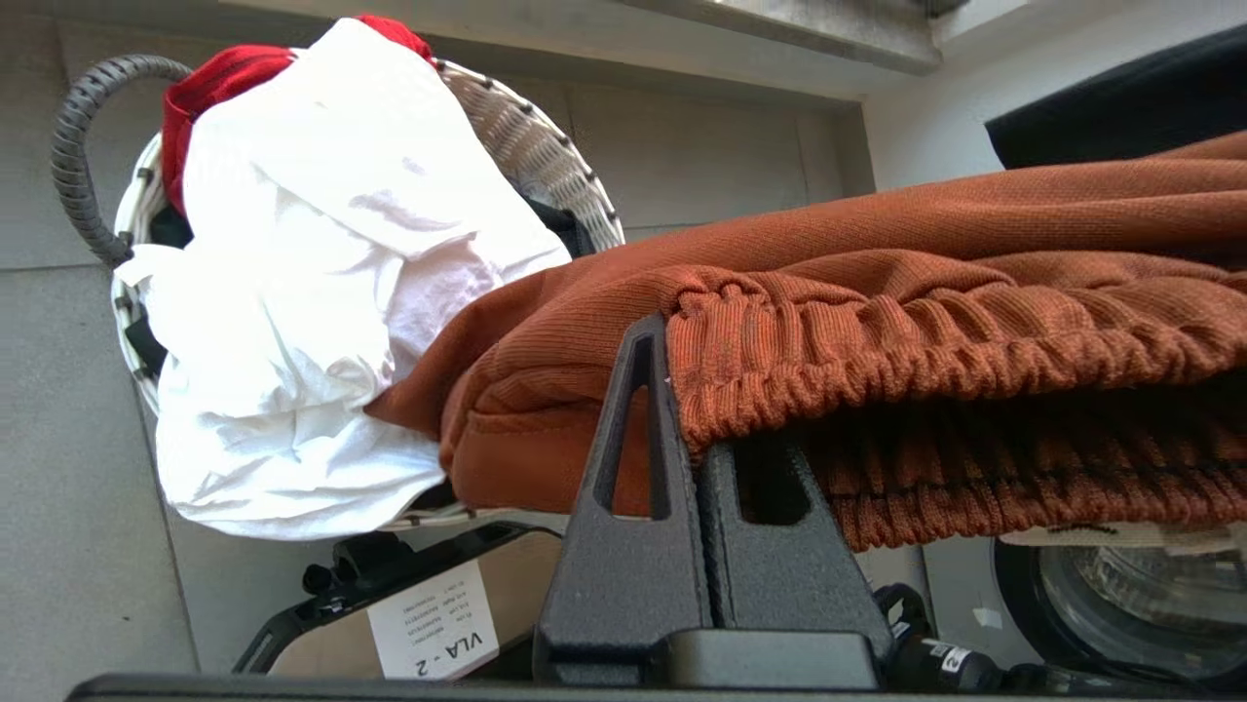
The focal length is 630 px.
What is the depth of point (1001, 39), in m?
1.199
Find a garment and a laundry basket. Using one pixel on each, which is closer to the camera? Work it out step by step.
Garment: at (322, 276), depth ~ 39.8 cm
Laundry basket: at (539, 159), depth ~ 62.3 cm
Comparison: 39.8 < 62.3
Closer to the camera: garment
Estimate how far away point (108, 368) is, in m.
0.646
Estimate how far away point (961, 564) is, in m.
1.232
